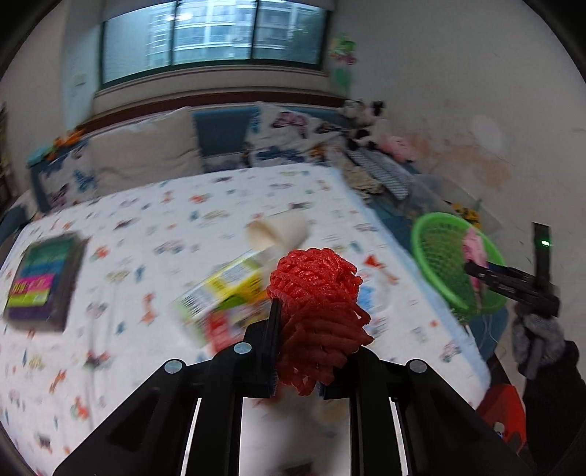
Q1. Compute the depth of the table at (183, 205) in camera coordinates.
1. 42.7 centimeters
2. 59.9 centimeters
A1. 1

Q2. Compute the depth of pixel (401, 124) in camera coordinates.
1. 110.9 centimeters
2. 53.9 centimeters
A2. 1

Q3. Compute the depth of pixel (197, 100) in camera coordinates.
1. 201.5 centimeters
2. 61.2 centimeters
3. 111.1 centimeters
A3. 3

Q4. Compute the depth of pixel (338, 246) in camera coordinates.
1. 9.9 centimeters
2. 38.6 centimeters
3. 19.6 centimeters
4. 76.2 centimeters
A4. 2

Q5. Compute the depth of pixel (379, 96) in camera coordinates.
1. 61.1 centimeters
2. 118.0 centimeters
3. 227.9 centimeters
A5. 2

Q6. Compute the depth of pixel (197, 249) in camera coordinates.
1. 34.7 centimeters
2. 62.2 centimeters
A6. 1

